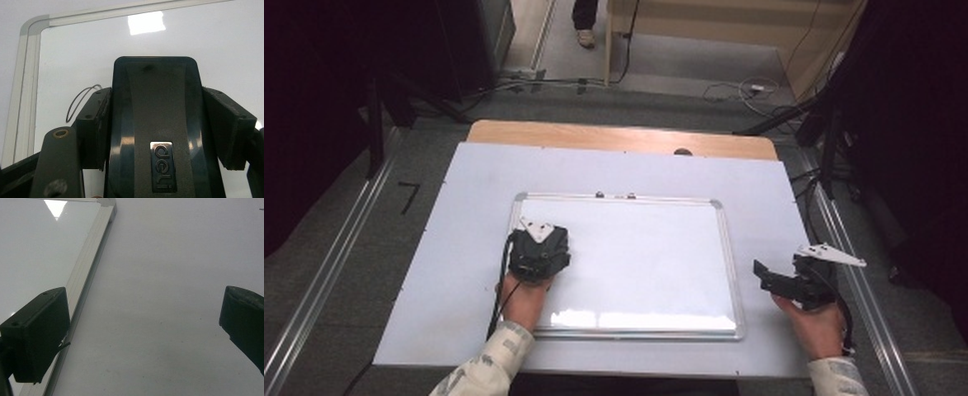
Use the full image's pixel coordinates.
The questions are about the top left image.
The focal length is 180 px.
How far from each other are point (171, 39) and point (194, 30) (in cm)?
2.4

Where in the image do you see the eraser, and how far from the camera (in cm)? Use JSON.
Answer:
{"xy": [157, 124], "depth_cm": 8.1}

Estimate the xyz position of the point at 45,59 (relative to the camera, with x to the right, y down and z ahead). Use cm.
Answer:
(-7.0, -3.2, 14.7)

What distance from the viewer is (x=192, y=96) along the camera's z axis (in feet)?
0.290

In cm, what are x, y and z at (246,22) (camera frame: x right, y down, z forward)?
(10.7, -7.1, 16.2)

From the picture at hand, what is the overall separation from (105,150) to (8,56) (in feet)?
0.474

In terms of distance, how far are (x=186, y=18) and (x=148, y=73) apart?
10.4cm

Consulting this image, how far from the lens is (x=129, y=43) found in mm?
155

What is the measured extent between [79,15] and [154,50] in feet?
0.266

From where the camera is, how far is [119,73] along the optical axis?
9.7 cm

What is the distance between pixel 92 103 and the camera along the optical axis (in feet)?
0.263

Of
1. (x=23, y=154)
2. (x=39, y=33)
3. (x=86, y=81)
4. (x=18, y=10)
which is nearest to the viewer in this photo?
(x=23, y=154)

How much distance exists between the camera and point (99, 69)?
14.4 cm

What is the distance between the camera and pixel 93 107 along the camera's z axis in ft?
0.250

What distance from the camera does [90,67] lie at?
0.145 meters

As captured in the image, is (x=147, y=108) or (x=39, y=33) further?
(x=39, y=33)

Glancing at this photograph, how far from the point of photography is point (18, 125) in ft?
0.382

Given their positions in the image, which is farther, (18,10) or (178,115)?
(18,10)
